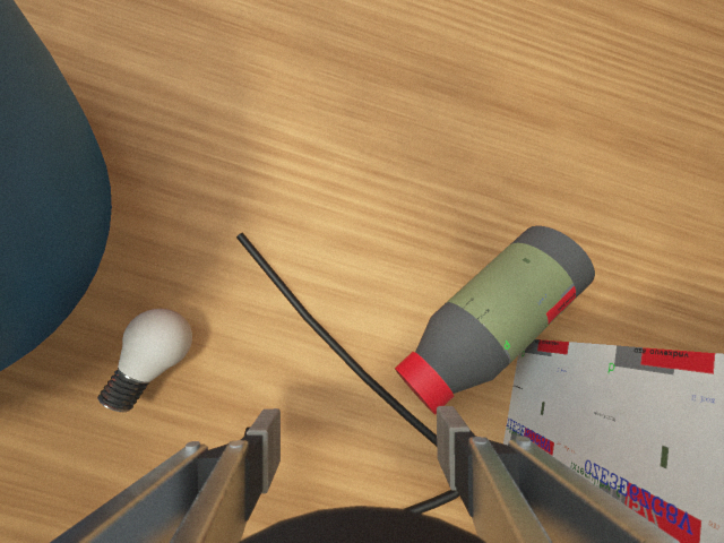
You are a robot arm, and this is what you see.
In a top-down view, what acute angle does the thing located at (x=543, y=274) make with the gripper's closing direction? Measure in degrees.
40
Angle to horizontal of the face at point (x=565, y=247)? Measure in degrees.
17
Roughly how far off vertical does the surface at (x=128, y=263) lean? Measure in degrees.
90
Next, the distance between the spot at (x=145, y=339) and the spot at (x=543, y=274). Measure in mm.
193
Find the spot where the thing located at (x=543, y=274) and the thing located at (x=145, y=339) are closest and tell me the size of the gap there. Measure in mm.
106
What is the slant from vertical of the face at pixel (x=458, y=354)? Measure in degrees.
65
